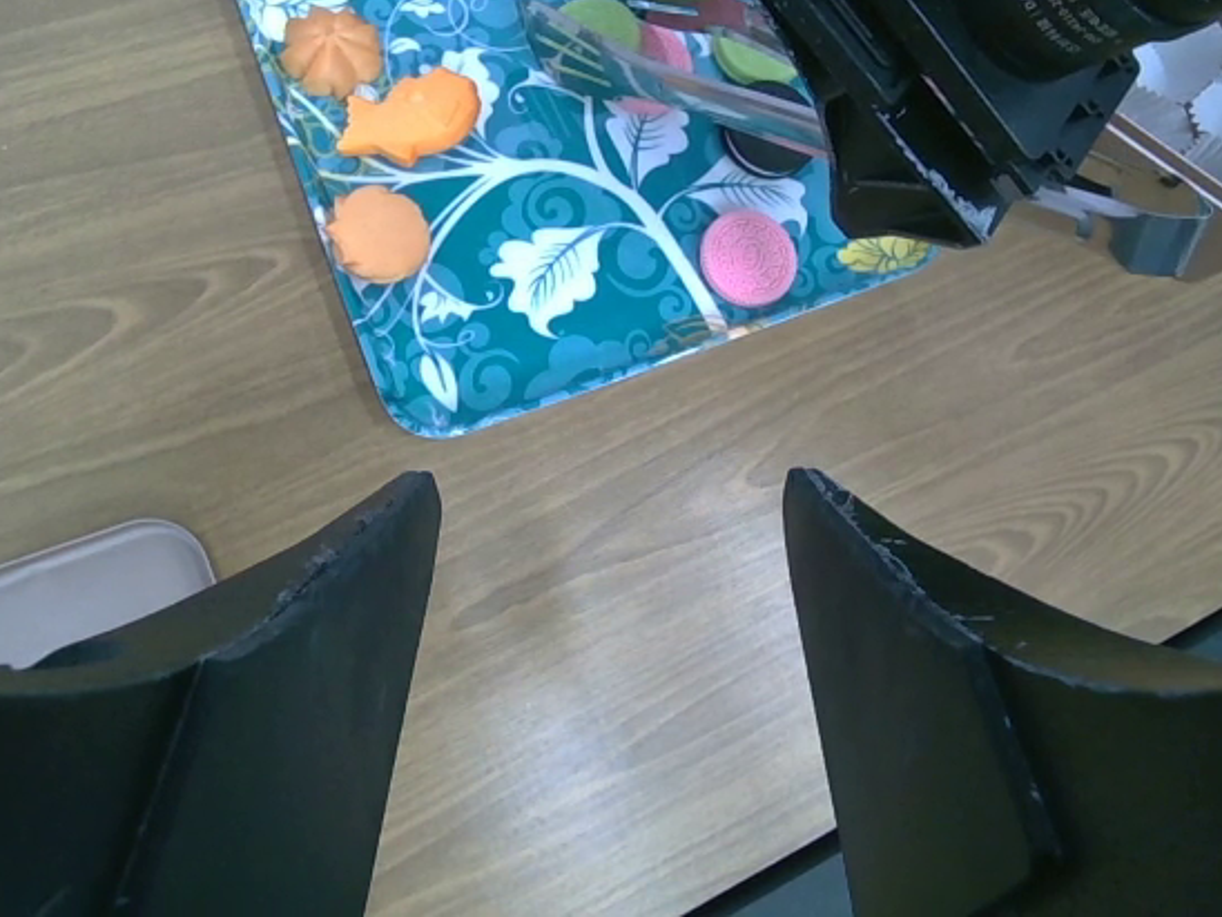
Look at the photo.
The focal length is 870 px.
<question>To get the tray at 558,286 to the green cookie at 741,63, which way does it have to go in the frame: down or up?</question>
<answer>up</answer>
<question>I'm curious, is the pink cookie at 748,248 wider than 22 mm?</question>
<answer>yes</answer>
<question>Which way, up or down in the image, would the green cookie at 741,63 have to slide to end up at the pink cookie at 748,248?</question>
<answer>down</answer>
<question>Direction check: does moving the tray at 558,286 to the pink cookie at 748,248 mean going left or right in the image?</question>
<answer>right</answer>
